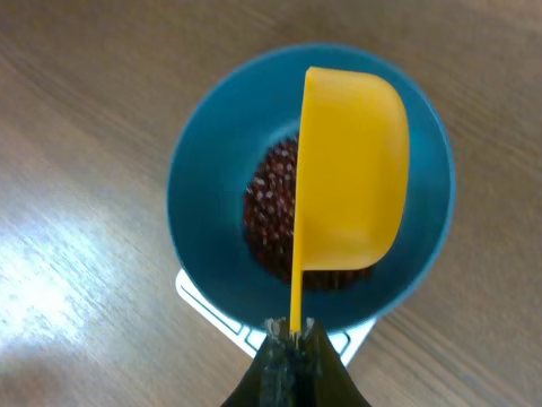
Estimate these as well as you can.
Operator: Which one is more distant from the lens: the spot at pixel (145, 88) or the spot at pixel (351, 35)?
(a) the spot at pixel (145, 88)
(b) the spot at pixel (351, 35)
Robot: a
Operator: Which one is more distant from the lens: the spot at pixel (350, 50) or the spot at pixel (298, 348)?
(a) the spot at pixel (298, 348)
(b) the spot at pixel (350, 50)
Robot: b
Operator: What's the z-distance of the spot at pixel (23, 211) from the camera?
(a) 4.5 in
(b) 8.6 in
(c) 16.4 in
Robot: c
Operator: Find the real distance, not the image one, between the spot at pixel (351, 35) and the spot at pixel (350, 50).
(a) 9.1 in
(b) 15.8 in
(c) 3.0 in
(d) 5.2 in
Robot: d
Operator: Estimate depth: the spot at pixel (153, 58).
(a) 7.9 in
(b) 15.6 in
Robot: b
